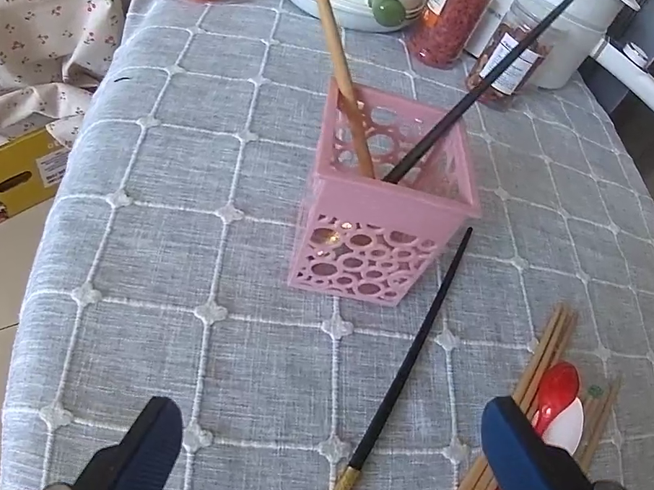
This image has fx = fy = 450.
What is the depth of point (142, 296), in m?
0.231
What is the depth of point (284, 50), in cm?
37.0
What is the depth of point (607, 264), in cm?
35.1
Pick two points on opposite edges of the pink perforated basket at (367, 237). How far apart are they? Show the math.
Physical size ≈ 11.5 cm
Opposite edges: (367, 300), (416, 102)
Size in pixels = √((416 − 367)² + (300 − 102)²) = 204 px
